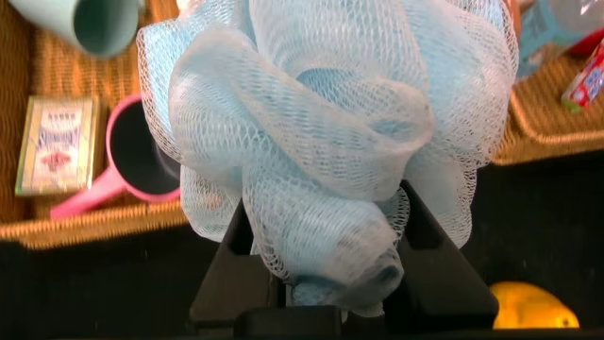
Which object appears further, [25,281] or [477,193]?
[477,193]

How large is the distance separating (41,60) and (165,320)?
301mm

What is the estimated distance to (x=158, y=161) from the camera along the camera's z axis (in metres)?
0.30

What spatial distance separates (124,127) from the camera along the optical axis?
261mm

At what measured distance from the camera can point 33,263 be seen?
0.27 metres

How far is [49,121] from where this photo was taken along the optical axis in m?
0.29

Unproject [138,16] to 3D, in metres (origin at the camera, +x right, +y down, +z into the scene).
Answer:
(-0.182, -0.175, 0.348)

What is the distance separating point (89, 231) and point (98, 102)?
0.423 ft

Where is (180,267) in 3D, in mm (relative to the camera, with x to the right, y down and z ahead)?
(-110, 94, 288)

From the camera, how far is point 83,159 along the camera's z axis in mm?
281

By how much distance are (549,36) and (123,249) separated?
1.616 feet

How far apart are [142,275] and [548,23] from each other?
48.7 cm

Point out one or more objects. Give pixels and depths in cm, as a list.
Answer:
- pink pot (132, 161): 27.0 cm

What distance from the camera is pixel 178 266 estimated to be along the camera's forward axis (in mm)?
288

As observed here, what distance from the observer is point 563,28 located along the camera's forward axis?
0.32 m

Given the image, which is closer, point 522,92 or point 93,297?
point 93,297

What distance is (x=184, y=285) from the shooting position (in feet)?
0.93

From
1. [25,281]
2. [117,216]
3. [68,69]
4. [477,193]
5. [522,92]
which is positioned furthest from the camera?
[522,92]
